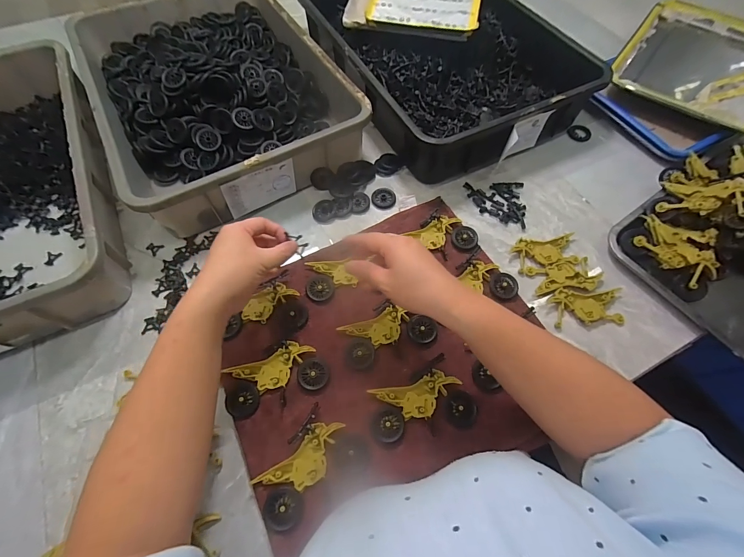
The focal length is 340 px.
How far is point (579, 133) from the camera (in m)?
0.612
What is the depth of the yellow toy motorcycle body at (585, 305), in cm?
45.2
